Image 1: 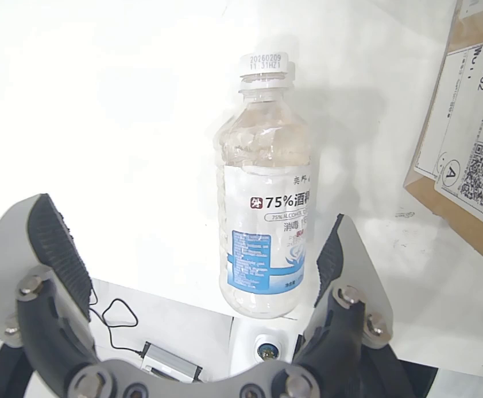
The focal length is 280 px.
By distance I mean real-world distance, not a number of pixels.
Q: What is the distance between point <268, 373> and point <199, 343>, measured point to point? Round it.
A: 119 centimeters
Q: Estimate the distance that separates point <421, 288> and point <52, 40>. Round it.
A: 38 centimeters
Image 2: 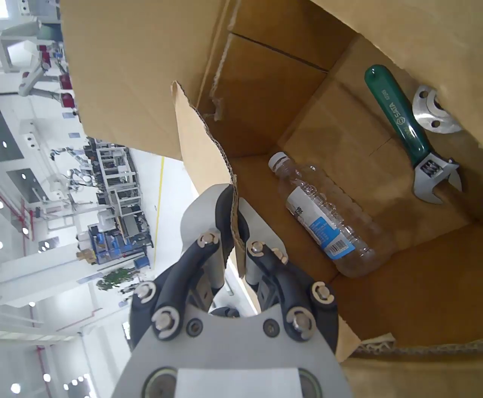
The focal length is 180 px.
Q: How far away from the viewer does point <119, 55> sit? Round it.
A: 15 centimeters
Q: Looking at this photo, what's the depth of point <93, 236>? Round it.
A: 517 centimeters
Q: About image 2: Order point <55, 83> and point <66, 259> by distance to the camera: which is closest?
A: Point <55, 83>
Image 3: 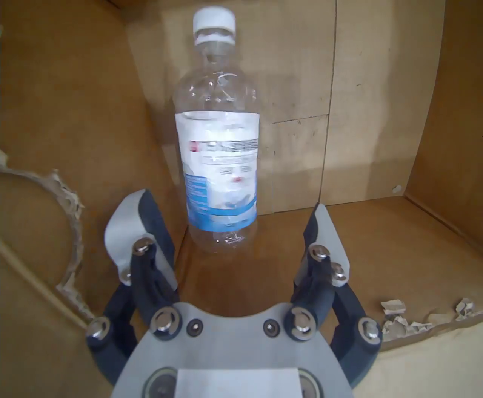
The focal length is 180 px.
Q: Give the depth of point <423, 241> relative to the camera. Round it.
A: 16 centimeters
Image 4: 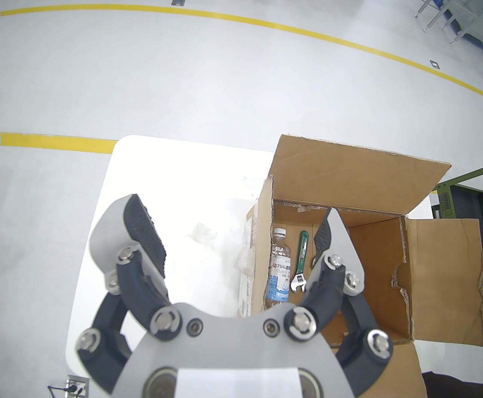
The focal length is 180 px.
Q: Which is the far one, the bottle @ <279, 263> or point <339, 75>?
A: Point <339, 75>
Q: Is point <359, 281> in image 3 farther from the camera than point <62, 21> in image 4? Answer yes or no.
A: No
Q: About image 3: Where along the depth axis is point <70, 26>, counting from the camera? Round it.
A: 8 centimeters
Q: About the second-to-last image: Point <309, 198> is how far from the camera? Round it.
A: 23 centimeters
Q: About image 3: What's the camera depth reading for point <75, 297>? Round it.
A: 8 centimeters
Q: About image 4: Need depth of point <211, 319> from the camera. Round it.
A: 6 centimeters
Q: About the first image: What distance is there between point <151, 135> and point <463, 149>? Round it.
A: 21 centimeters
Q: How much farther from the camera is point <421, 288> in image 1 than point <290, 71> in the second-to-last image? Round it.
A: 9 centimeters
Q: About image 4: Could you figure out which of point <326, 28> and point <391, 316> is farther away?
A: Point <326, 28>
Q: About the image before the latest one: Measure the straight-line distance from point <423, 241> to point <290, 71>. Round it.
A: 21 centimeters
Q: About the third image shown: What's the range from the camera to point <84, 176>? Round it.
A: 9 centimeters
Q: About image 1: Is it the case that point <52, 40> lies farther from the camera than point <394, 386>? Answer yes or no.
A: Yes
